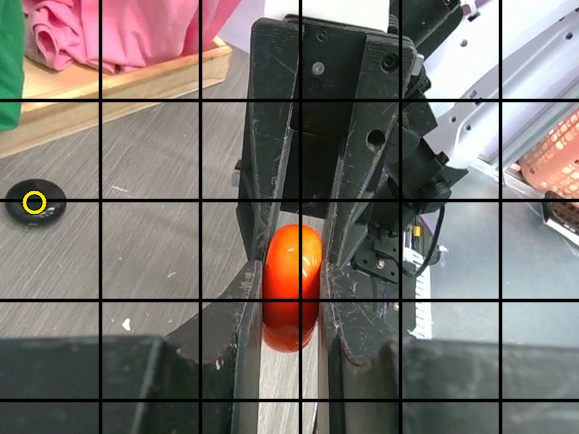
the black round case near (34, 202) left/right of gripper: Left.
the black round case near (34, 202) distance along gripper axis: 164 mm.
